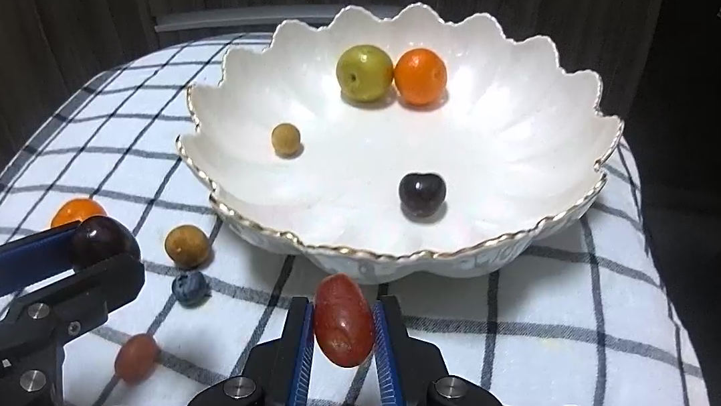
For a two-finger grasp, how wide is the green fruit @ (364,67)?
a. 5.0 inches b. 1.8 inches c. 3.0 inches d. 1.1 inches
b
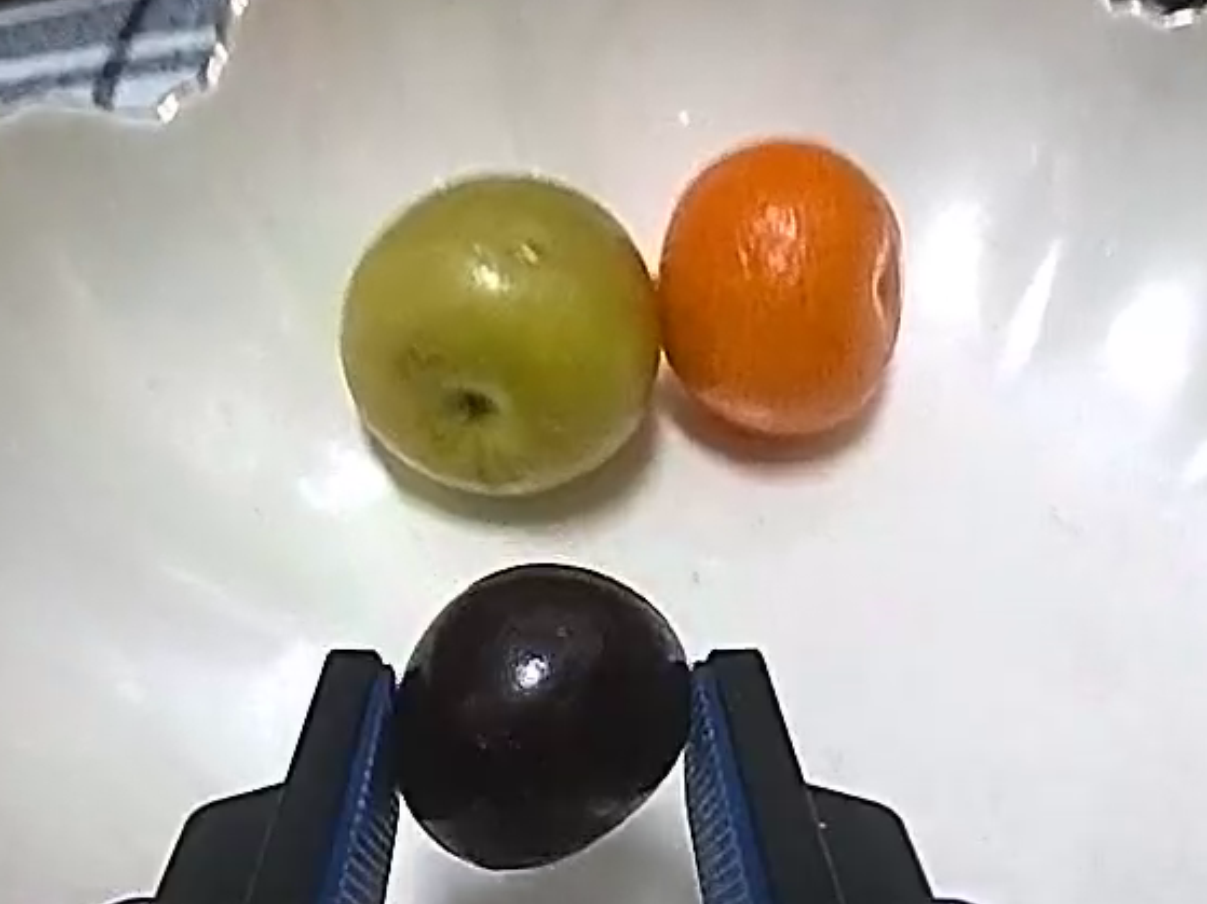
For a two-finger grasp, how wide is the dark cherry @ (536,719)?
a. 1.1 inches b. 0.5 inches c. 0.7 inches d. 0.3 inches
a
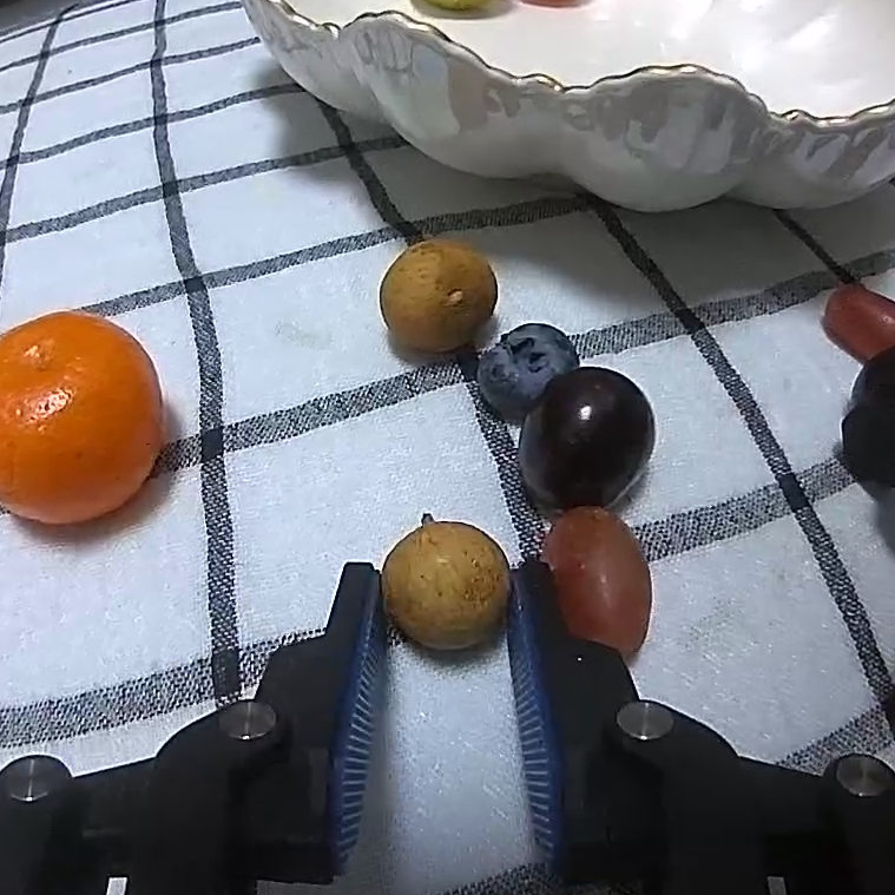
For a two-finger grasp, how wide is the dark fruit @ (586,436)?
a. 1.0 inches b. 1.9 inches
a
